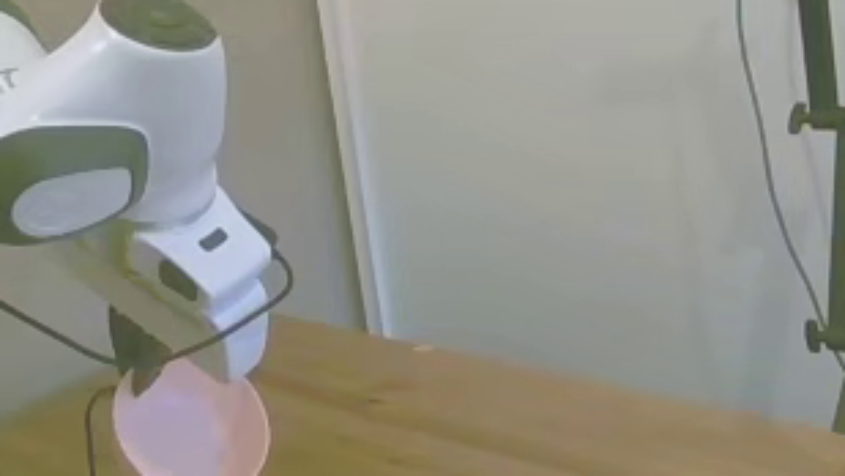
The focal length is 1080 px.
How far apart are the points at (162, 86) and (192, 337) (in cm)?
20.6
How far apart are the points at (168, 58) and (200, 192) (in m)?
0.112
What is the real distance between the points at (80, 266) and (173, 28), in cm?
24.5
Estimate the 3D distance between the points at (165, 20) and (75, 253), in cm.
23.5
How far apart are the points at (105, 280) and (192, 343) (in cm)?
8.5
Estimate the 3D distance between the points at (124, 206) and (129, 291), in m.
0.144
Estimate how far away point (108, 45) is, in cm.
60.6
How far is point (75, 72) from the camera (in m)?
0.602
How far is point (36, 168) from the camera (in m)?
0.584
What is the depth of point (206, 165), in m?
0.684
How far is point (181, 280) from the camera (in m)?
0.694
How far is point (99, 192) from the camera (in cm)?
61.6
